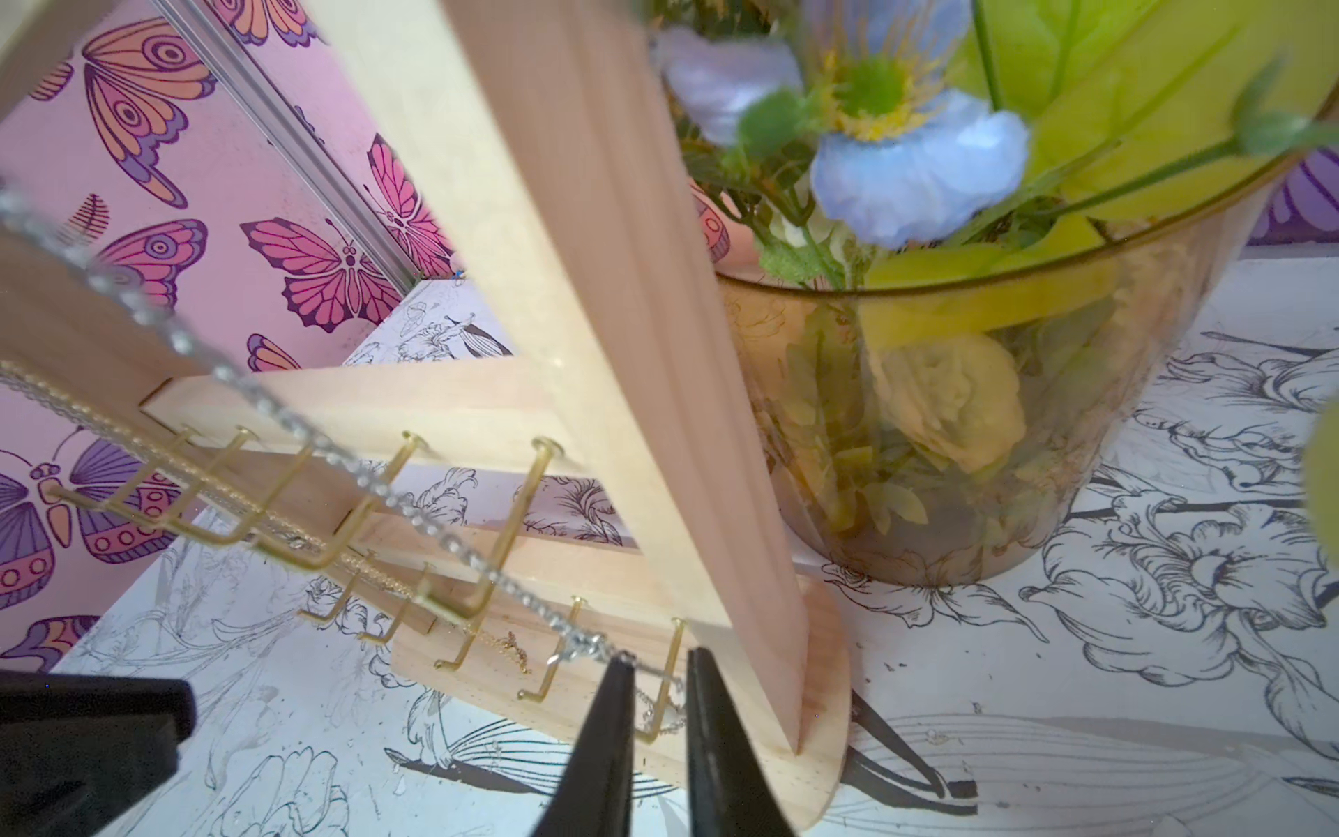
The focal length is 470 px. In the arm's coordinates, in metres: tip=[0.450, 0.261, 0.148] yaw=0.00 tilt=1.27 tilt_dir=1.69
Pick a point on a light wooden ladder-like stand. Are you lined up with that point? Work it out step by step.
Light wooden ladder-like stand: at (513, 94)
Where the gripper would land if lowered vertically: (778, 793)
Offset right in the picture ~ 0.021 m, ignoring height (the point only appears left of the landing spot because of the viewpoint)
Offset up in the picture ~ 0.013 m
Picture right, in the arm's axes = (cos(yaw), sin(yaw)) = (cos(0.00), sin(0.00)) = (1.000, 0.000)
Picture up, in the arm's axes = (-sin(yaw), cos(yaw)) = (0.000, 1.000)
Move = offset right * picture right + offset up * picture up = 0.021 * (1.000, 0.000) + 0.013 * (0.000, 1.000) = (0.021, 0.013) m
Goal = tip + move = (0.450, 0.261) + (0.021, 0.013) = (0.471, 0.274) m
Distance to move = sqrt(0.021**2 + 0.013**2) = 0.025 m
Lined up (within 0.02 m)? 0.025 >= 0.02, so no
